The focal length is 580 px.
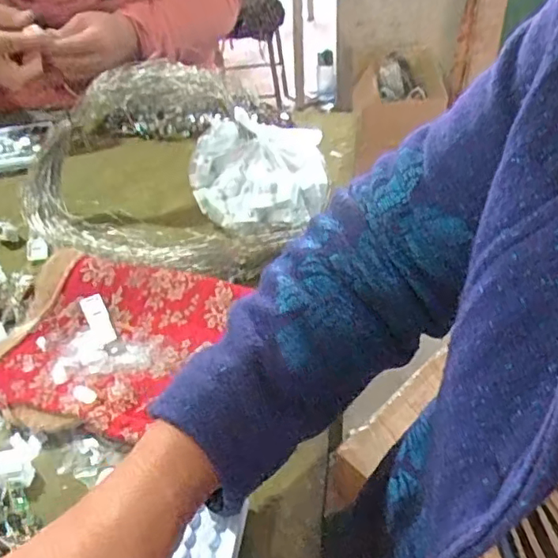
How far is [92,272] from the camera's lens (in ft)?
1.702

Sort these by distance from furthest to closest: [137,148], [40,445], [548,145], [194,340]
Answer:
[137,148] > [194,340] > [40,445] > [548,145]

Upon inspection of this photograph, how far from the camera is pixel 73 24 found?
79.1cm

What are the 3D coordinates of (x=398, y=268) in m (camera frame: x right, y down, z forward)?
(0.068, -0.006, 0.324)

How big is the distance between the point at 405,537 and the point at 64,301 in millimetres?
337

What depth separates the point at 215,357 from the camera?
294mm

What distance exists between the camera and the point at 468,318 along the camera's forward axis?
243 mm

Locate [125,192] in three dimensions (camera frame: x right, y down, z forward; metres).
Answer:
(-0.178, -0.099, 0.693)

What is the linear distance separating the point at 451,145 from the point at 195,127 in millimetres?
556

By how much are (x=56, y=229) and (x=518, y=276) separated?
48.6cm

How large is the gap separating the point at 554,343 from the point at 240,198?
1.373 feet

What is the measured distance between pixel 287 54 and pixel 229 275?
1933mm

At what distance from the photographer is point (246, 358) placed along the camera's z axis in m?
0.288

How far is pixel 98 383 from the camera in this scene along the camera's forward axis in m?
0.450

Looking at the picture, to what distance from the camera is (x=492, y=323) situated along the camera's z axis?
0.230 metres

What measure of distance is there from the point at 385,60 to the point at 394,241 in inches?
72.12

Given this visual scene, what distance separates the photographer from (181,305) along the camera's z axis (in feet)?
1.640

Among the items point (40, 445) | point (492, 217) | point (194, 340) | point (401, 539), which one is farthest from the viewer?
point (194, 340)

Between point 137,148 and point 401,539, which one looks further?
point 137,148

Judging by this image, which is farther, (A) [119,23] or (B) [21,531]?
(A) [119,23]

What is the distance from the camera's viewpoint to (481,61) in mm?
1933

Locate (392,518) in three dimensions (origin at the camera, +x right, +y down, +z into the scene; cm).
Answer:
(8.5, 18.0, 42.0)

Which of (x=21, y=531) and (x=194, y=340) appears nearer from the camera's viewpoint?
(x=21, y=531)
